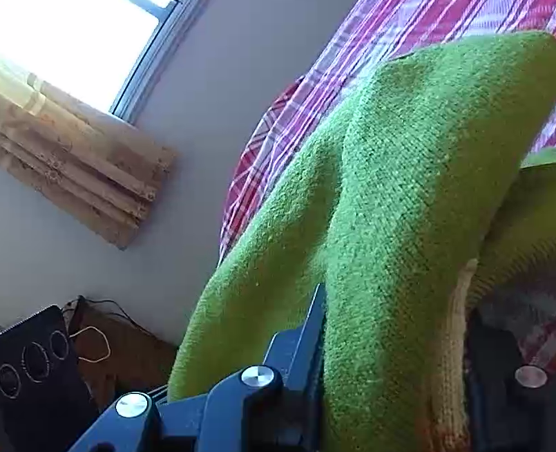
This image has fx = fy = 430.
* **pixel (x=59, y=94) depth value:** 1.32 meters
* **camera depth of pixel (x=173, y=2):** 1.32 meters
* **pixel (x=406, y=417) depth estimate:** 0.07 meters
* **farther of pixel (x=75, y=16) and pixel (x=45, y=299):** pixel (x=45, y=299)
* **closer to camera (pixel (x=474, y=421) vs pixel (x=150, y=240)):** pixel (x=474, y=421)
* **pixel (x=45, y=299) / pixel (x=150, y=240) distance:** 0.63 meters
